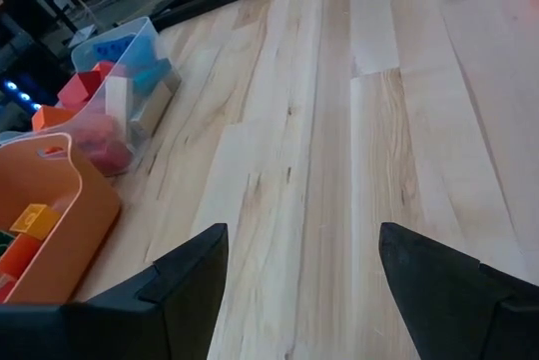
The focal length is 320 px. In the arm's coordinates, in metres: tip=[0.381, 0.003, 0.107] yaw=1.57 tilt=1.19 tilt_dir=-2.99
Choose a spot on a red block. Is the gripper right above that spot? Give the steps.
Red block: pixel (78, 90)
Going straight down, the gripper lands at: (359, 339)
Error right in the image: about -0.270 m
Error up in the image: about 0.300 m
Image right, in the arm's axes = (cos(yaw), sin(yaw)) = (cos(1.57), sin(1.57)) = (0.001, 1.000)
Image up, in the arm's axes = (-sin(yaw), cos(yaw)) = (-1.000, 0.001)
Move = error right * image right + error up * image up = -0.270 * (0.001, 1.000) + 0.300 * (-1.000, 0.001) = (-0.300, -0.270) m
Target = tip + move = (0.381, 0.003) + (-0.300, -0.270) = (0.081, -0.267) m
Length of the move = sqrt((-0.300)^2 + (-0.270)^2) = 0.404 m
Lined up (within 0.02 m)? 0.404 >= 0.02, so no
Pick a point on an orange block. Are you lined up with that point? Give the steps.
Orange block: pixel (14, 261)
Going straight down, the gripper lands at: (359, 339)
Error right in the image: about -0.260 m
Error up in the image: about 0.082 m
Image right, in the arm's axes = (cos(yaw), sin(yaw)) = (cos(1.57), sin(1.57)) = (0.001, 1.000)
Image up, in the arm's axes = (-sin(yaw), cos(yaw)) = (-1.000, 0.001)
Move = error right * image right + error up * image up = -0.260 * (0.001, 1.000) + 0.082 * (-1.000, 0.001) = (-0.082, -0.260) m
Target = tip + move = (0.381, 0.003) + (-0.082, -0.260) = (0.299, -0.257) m
Length of the move = sqrt((-0.082)^2 + (-0.260)^2) = 0.273 m
Lined up (within 0.02 m)? 0.273 >= 0.02, so no
